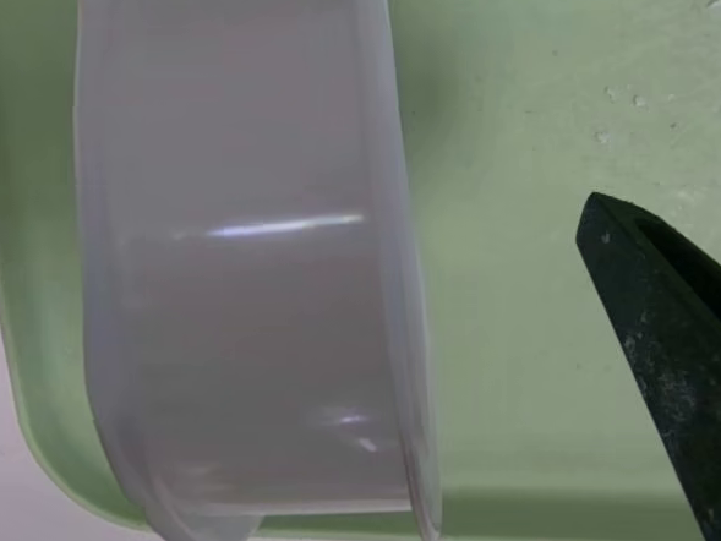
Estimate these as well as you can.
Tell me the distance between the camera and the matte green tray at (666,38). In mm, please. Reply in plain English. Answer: In this image, the depth of the matte green tray at (666,38) is roughly 172 mm.
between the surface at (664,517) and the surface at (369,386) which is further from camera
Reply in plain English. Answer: In this photo, of the surface at (664,517) and the surface at (369,386), the more distant one is the surface at (664,517).
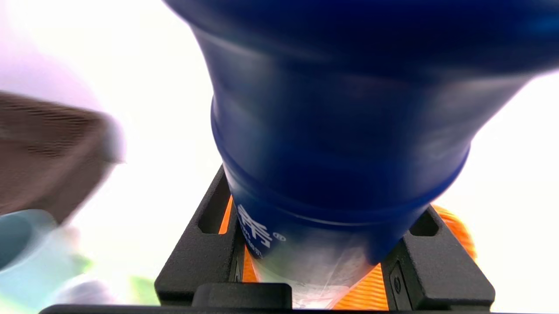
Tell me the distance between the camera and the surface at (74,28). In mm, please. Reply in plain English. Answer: In this image, the depth of the surface at (74,28) is roughly 328 mm.
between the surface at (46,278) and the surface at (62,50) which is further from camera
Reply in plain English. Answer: In this photo, of the surface at (46,278) and the surface at (62,50), the more distant one is the surface at (62,50).
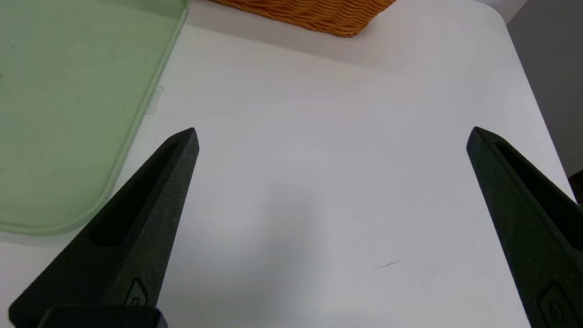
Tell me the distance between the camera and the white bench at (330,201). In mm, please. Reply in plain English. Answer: In this image, the depth of the white bench at (330,201) is roughly 272 mm.
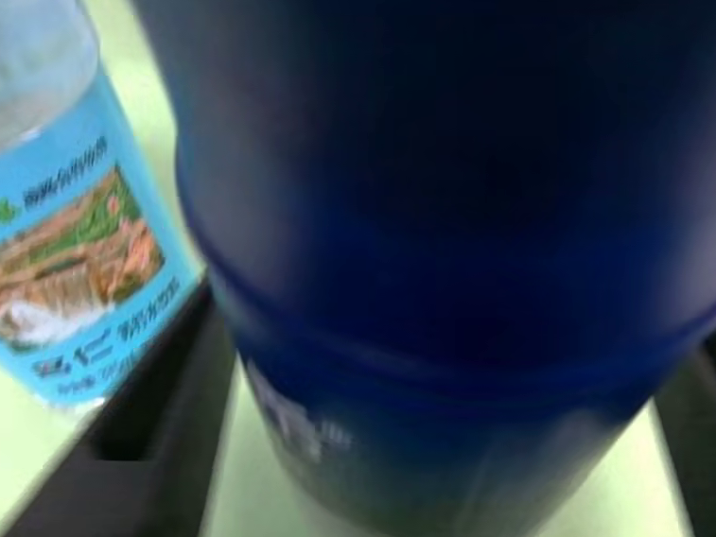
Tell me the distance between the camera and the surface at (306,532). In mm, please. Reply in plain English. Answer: In this image, the depth of the surface at (306,532) is roughly 166 mm.
